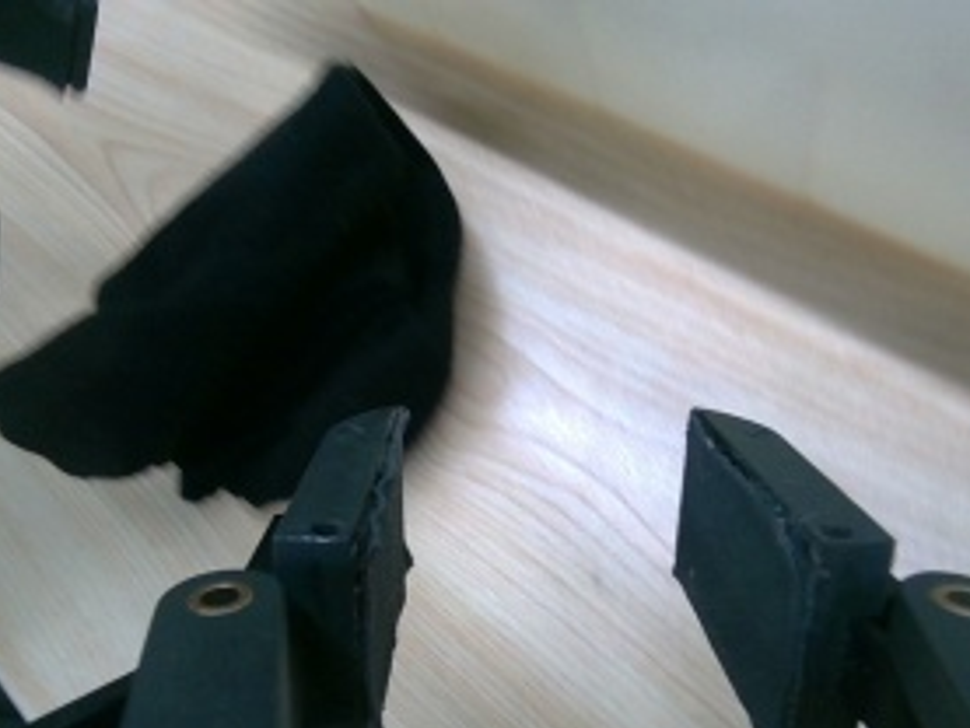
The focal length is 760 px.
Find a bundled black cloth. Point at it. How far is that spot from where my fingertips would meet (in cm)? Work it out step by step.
Where the fingertips would meet: at (538, 463), depth ≈ 11.2 cm
Bundled black cloth: at (271, 323), depth ≈ 19.1 cm
Forward = object depth − fingertip depth = 19.1 − 11.2 = 7.9 cm
Right of the fingertips ≈ -6.1 cm
Down from the fingertips ≈ -3.0 cm
Total distance = √(forward² + right² + down²) = √(7.9² + (-6.1)² + (-3.0)²) = 10.4 cm
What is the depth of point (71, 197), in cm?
24.9
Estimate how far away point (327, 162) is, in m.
0.19
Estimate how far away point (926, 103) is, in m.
0.12
